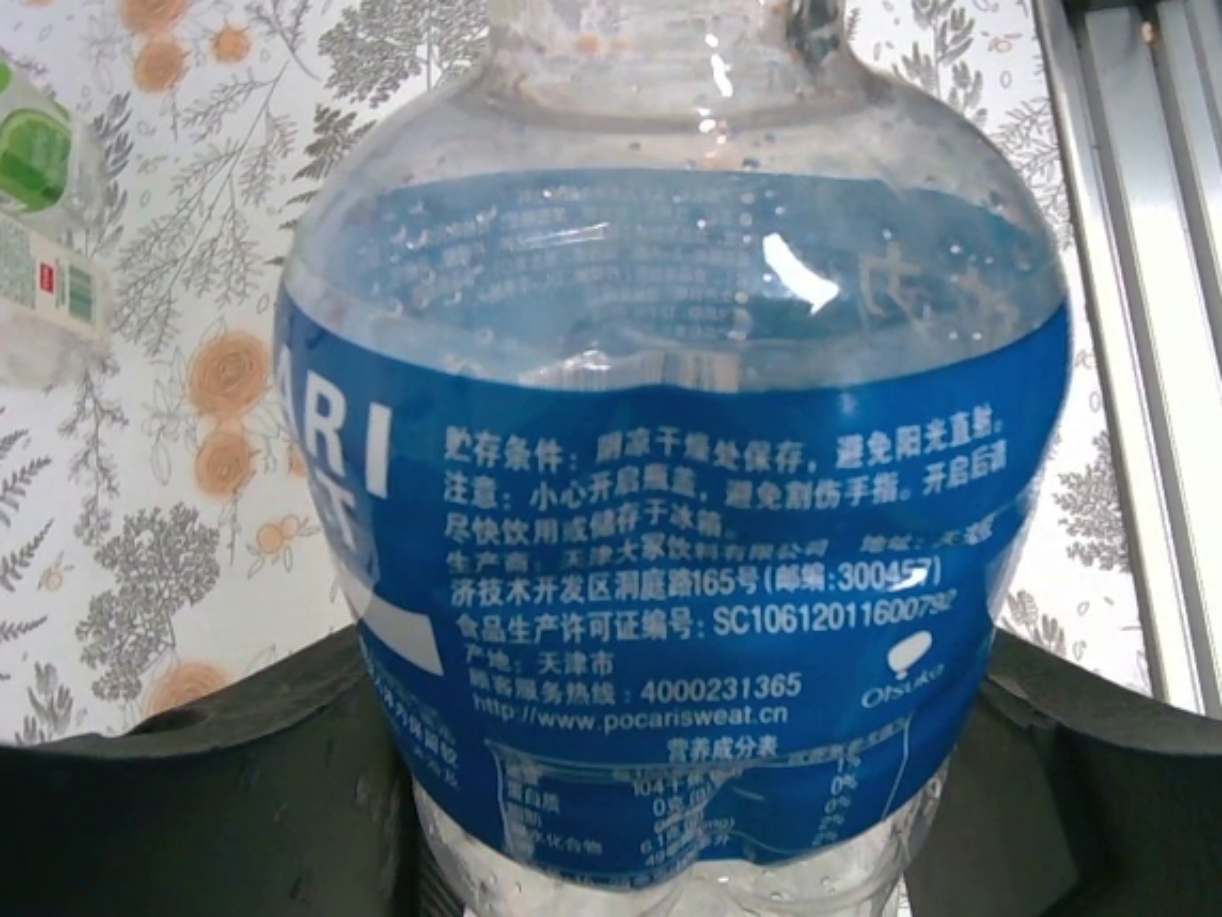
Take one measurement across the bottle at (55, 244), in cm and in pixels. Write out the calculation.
Real size ~ 12.7 cm
Opposite edges: (55, 103), (55, 383)
Size in the image = 383 - 103 = 280 px
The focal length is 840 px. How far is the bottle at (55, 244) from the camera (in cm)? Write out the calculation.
Distance from the camera = focal length * real size / size in the image = 840 * 12.7 / 280 = 38.1 cm
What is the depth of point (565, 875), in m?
0.069
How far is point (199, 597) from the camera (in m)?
0.355
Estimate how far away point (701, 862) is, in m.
0.071
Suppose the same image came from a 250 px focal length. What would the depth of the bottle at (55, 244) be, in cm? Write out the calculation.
Distance from the camera = focal length * real size / size in the image = 250 * 12.7 / 280 = 11.3 cm
